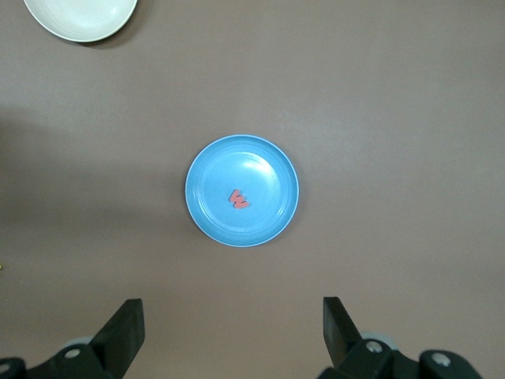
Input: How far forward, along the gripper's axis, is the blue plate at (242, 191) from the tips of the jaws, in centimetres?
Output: 38.9
